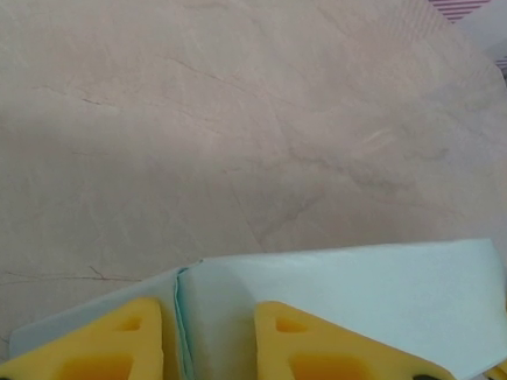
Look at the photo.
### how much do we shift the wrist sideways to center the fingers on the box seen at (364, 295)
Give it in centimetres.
Looks like 3.9 centimetres to the right.

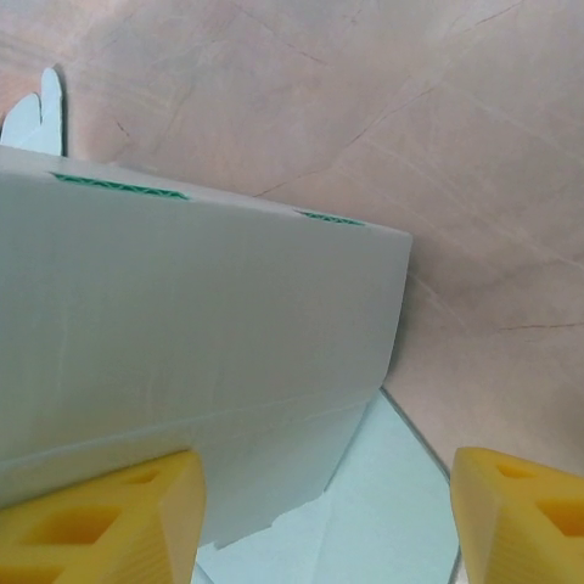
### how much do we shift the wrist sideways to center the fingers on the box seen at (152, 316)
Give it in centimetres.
Looks like 2.7 centimetres to the left.

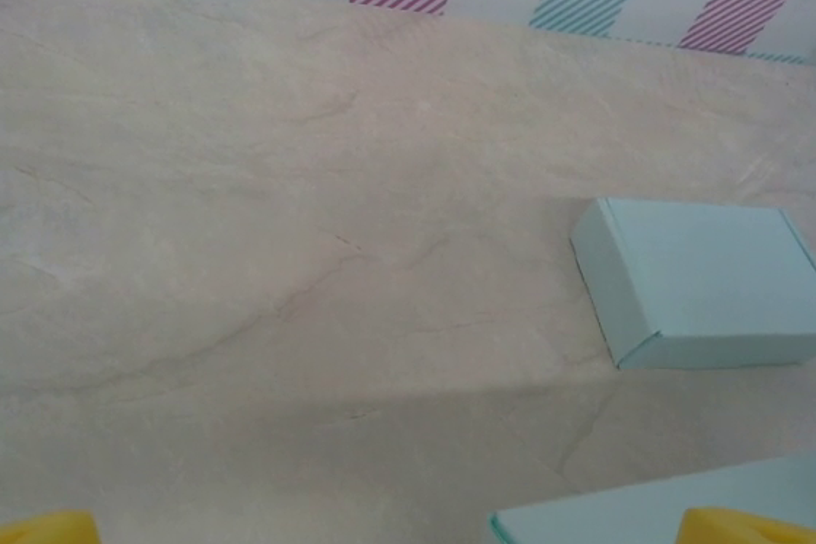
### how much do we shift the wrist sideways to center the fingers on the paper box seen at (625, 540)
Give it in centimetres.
Looks like 7.2 centimetres to the right.

